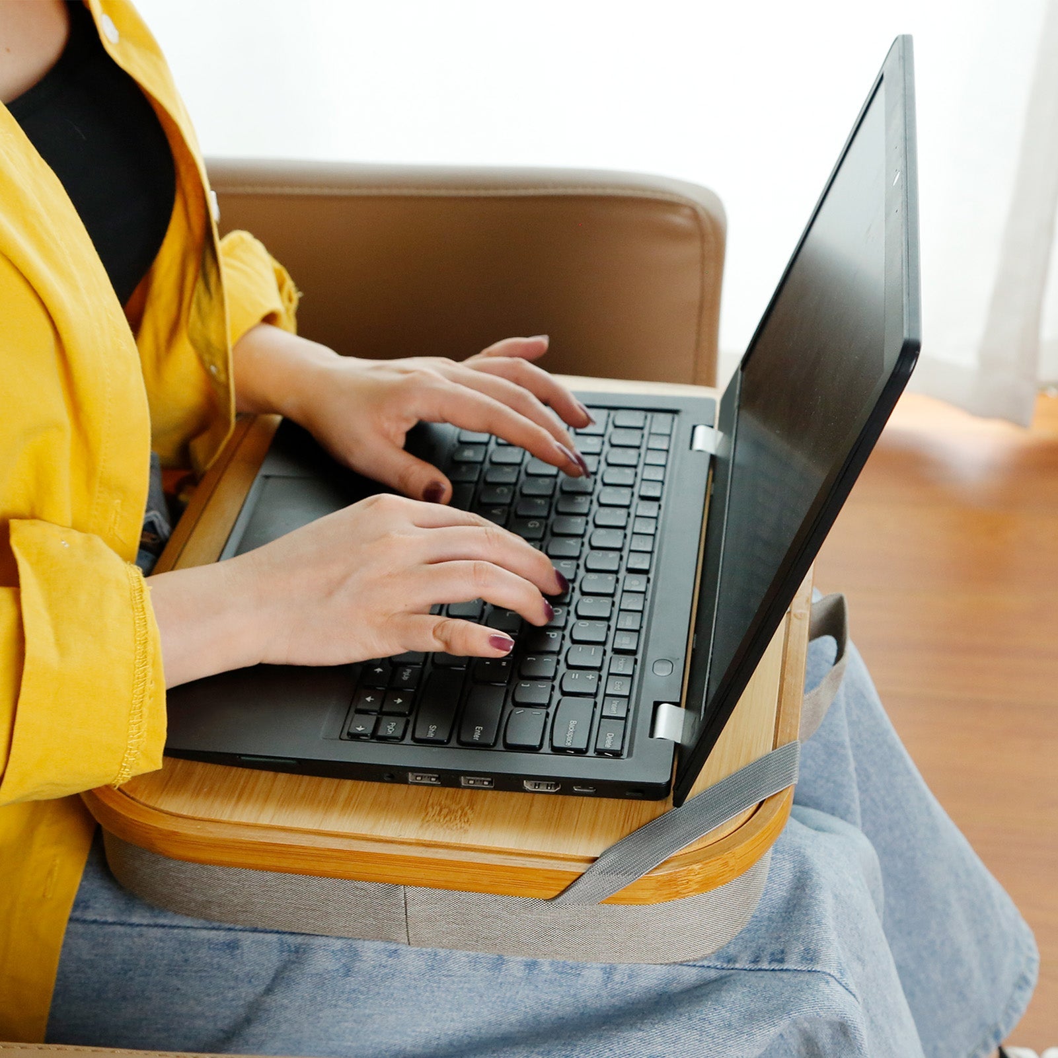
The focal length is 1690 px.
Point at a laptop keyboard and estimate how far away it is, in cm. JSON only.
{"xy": [584, 628], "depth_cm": 77.7}
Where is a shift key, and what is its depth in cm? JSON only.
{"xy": [438, 707], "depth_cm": 73.9}
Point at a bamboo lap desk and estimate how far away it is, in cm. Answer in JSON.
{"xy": [429, 813], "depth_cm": 71.6}
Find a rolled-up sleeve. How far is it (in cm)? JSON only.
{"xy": [255, 287], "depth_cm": 99.1}
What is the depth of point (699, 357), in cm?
113.6
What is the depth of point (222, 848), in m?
0.72
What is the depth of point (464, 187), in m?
1.09
